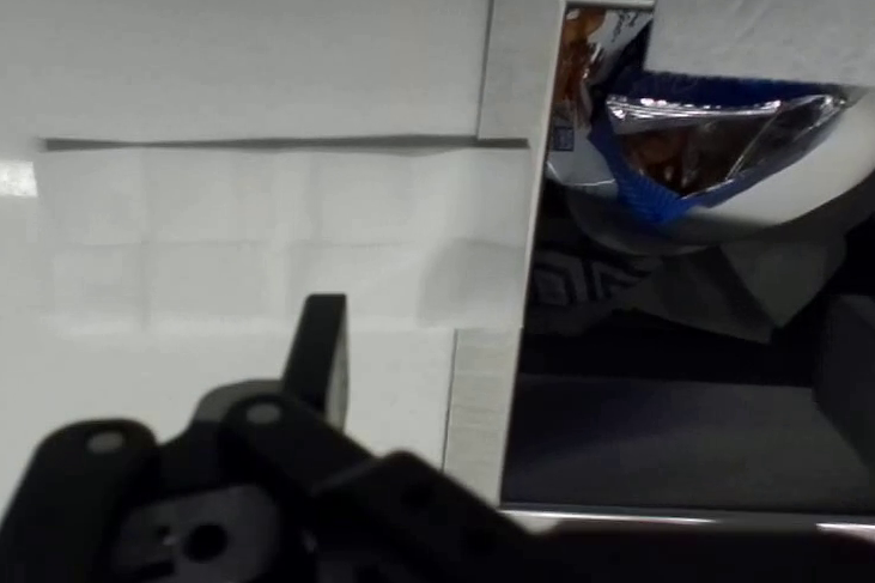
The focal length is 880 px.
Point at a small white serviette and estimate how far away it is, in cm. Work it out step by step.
Location: (204, 232)
Edges: (50, 239), (526, 235)
Size in pixels = sqrt((526 - 50)**2 + (239 - 235)**2) = 476 px
True size ~ 12.7 cm
Distance from the camera = focal length * true size / size in pixels = 880 * 12.7 / 476 = 23.5 cm
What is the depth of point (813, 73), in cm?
21.4
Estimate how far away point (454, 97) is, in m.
0.22
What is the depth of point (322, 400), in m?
0.13
